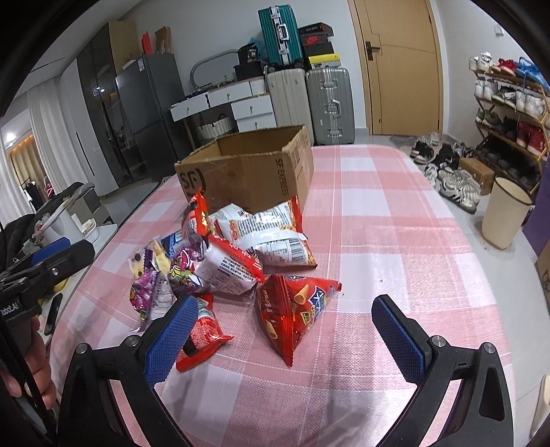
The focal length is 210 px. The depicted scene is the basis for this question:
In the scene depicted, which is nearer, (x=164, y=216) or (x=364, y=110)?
(x=164, y=216)

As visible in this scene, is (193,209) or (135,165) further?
(135,165)

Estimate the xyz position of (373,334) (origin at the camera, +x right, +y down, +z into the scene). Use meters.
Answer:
(0.096, 0.100, 0.190)

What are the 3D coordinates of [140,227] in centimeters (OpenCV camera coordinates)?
(-37.6, -2.8, 46.8)

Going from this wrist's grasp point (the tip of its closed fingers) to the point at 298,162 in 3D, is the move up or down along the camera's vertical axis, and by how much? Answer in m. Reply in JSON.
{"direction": "up", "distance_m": 0.160}

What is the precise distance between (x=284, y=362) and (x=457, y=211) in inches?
58.76

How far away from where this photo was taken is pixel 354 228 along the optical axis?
0.320 metres

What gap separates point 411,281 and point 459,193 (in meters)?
1.395

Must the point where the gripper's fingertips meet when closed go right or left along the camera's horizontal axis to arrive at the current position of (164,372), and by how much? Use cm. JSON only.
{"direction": "left", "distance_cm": 4.9}

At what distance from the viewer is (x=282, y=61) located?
1494 mm

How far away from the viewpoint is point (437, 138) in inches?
72.89

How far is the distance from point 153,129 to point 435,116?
3580 mm

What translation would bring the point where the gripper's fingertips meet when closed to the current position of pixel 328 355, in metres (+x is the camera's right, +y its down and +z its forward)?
(0.045, 0.079, 0.054)

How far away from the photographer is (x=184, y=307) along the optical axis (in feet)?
0.302

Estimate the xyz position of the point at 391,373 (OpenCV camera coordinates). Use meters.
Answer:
(0.105, 0.129, 0.152)

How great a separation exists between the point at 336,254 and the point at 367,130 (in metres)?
2.652

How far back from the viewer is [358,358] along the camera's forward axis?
17.4 cm

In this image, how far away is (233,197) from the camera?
1.183 ft

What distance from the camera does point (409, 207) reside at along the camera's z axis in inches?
13.30

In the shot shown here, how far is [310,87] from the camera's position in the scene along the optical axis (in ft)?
5.310

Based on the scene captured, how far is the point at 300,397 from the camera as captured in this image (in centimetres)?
15.4

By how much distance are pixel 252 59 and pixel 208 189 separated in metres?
2.027

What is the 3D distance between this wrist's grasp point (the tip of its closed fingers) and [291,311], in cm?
5.3

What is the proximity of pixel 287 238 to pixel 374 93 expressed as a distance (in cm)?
271.0

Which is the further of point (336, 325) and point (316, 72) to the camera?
point (316, 72)

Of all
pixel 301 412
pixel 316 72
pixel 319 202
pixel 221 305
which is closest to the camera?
pixel 301 412

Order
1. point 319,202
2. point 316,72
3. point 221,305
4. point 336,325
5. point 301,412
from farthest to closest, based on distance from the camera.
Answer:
point 316,72, point 319,202, point 221,305, point 336,325, point 301,412
